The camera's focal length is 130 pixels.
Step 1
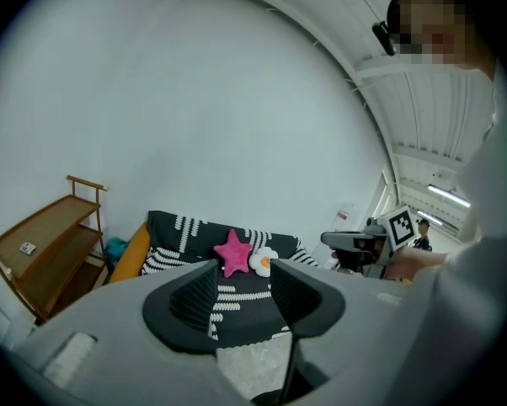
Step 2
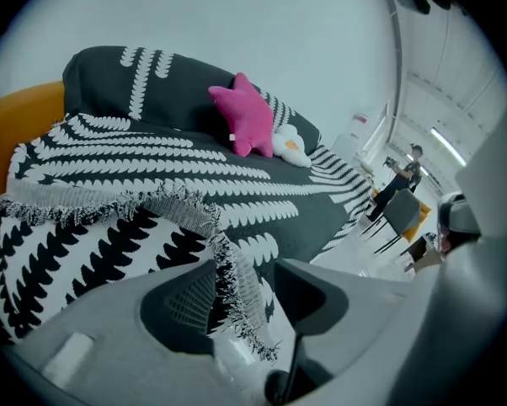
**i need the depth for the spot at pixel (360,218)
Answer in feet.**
2.6

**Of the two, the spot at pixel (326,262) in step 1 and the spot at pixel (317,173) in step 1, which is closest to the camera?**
spot at pixel (317,173) in step 1

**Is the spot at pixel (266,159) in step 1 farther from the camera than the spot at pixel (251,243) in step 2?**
yes

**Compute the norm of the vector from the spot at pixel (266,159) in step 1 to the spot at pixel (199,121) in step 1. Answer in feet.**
2.0

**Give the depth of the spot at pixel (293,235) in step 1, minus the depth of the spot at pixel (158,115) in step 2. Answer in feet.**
3.8

